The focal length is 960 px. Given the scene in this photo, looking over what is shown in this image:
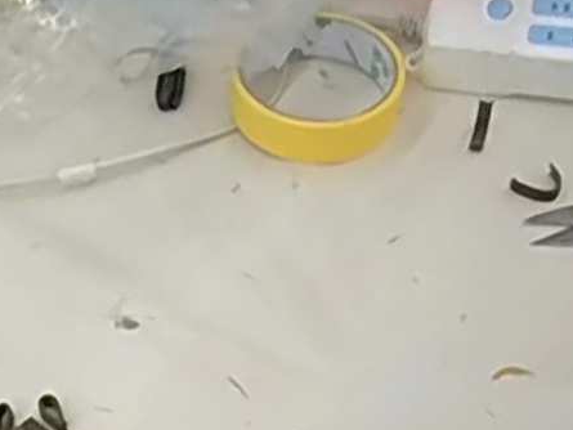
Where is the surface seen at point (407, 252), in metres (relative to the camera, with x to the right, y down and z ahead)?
(0.055, 0.018, 0.443)

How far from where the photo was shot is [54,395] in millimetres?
383

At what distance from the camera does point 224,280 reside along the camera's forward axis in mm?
429

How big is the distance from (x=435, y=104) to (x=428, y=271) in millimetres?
114

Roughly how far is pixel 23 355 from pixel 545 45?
0.298 metres

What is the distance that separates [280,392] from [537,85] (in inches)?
8.69

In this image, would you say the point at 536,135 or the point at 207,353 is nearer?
the point at 207,353

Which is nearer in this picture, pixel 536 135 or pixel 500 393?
pixel 500 393

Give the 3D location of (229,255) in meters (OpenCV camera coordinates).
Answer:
(-0.026, 0.019, 0.440)

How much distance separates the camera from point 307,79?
0.534m

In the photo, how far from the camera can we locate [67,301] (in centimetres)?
41.6

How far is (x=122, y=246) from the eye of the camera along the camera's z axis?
1.440 ft

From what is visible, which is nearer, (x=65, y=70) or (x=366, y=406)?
(x=366, y=406)

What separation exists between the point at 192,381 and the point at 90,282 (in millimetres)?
71

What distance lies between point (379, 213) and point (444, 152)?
2.16 inches

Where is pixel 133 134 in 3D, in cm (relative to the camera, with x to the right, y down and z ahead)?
(-7.9, -4.1, 49.7)

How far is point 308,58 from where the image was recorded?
0.538 metres

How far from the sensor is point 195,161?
48.5 centimetres

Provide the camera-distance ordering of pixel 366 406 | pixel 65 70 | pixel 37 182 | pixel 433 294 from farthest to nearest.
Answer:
pixel 65 70, pixel 37 182, pixel 433 294, pixel 366 406

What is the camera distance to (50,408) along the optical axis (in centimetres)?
37.9

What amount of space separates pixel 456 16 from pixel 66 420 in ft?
0.930

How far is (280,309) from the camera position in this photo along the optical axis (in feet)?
1.379

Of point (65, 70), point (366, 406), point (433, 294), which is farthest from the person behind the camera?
point (65, 70)
